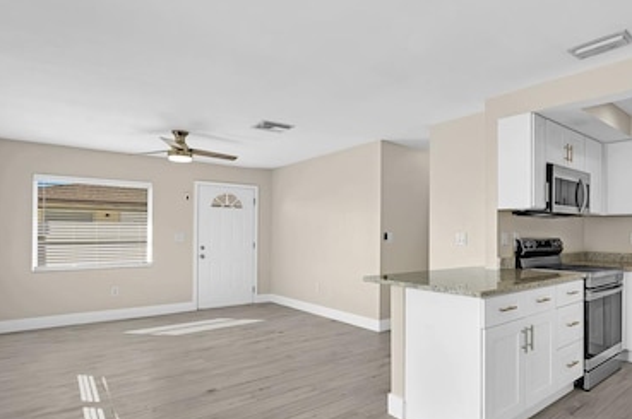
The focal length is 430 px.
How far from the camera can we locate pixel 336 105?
416cm

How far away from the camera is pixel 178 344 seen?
5249 mm

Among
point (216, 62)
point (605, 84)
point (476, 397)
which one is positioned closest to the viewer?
point (476, 397)

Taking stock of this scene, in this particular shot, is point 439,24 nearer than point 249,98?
Yes

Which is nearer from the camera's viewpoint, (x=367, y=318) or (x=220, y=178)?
(x=367, y=318)

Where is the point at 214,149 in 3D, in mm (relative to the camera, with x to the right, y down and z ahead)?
(-1326, -821, 6590)

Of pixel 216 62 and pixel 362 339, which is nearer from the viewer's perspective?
pixel 216 62

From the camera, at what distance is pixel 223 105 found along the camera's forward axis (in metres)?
4.39

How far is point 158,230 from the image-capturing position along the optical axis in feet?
24.1

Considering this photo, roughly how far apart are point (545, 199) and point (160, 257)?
19.4 feet

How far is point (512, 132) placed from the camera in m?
3.36

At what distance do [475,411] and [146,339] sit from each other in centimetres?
442

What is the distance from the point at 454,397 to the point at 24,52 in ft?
11.8

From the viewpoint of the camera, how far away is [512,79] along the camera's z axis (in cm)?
315

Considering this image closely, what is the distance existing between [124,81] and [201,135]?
194cm

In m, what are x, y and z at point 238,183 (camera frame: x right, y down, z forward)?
(-1.23, -0.42, 7.98)

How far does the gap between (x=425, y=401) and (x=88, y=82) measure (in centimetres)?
358

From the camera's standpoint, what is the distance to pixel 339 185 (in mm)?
6388

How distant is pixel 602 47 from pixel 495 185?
4.41 feet

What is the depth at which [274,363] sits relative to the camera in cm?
429

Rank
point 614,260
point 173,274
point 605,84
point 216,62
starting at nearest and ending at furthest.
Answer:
1. point 605,84
2. point 216,62
3. point 614,260
4. point 173,274

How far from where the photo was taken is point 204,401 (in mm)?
3441

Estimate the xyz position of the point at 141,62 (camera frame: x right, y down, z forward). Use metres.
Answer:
(-1.17, -1.02, 3.44)
